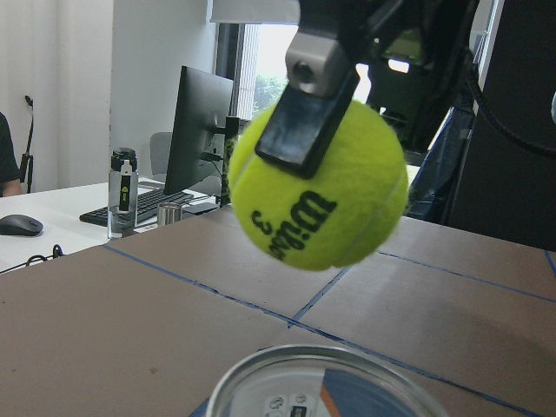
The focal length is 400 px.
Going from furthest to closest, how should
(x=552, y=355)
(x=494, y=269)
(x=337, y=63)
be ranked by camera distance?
(x=494, y=269) → (x=552, y=355) → (x=337, y=63)

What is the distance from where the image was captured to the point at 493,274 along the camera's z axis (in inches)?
34.35

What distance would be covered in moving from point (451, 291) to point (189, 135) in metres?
0.71

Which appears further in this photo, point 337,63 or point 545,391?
point 545,391

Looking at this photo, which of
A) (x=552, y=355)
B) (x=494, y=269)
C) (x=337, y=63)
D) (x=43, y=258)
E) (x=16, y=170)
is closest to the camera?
(x=337, y=63)

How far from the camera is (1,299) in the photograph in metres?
0.53

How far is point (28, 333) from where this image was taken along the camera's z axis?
0.47 m

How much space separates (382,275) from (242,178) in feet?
2.27

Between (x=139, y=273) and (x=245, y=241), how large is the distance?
266 mm

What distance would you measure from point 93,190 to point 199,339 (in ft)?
3.63

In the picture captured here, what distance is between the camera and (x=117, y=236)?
100.1cm

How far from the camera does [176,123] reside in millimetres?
954

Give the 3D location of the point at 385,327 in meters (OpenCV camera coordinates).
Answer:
(0.158, 0.173, 0.596)

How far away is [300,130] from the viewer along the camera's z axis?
0.13 m

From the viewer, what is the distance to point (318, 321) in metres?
0.59

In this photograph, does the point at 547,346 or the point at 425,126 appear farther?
the point at 547,346

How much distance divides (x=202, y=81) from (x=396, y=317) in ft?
2.52

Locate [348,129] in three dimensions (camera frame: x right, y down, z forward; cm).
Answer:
(2.3, -2.7, 13.3)

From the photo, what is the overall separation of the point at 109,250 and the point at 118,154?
31.4cm

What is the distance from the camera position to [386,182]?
132mm

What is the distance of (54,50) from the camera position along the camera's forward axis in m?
2.22

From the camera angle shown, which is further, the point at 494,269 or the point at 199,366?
the point at 494,269

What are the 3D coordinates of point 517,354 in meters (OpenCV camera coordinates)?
(0.338, 0.204, 0.570)
